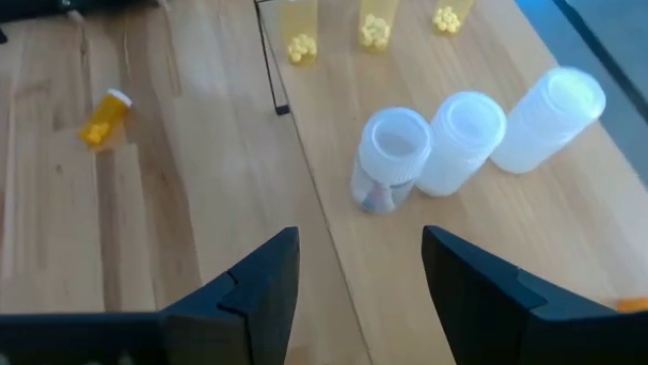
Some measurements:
lens-to-point (161, 232) distance (centimetres): 35
point (307, 59) z-depth (centimetres): 24
line length point (307, 59) to point (396, 267) (centimetres): 15
point (316, 102)/point (38, 17) closer to camera: point (316, 102)
Euclidean point (505, 321)–point (38, 17) (centimetres): 60
measured depth of point (505, 321) (centimetres): 6
distance from camera to point (603, 284) (centimetres): 19
